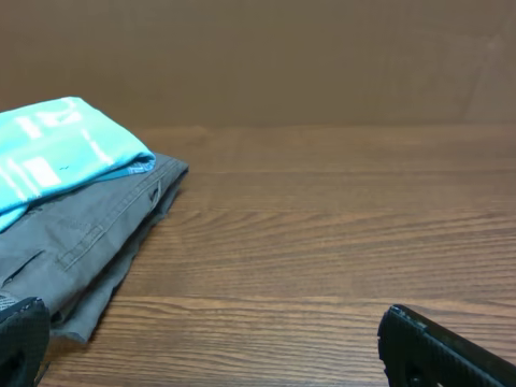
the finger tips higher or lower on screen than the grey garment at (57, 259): lower
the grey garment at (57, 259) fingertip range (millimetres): 188
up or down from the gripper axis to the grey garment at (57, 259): down
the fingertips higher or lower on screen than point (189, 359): higher
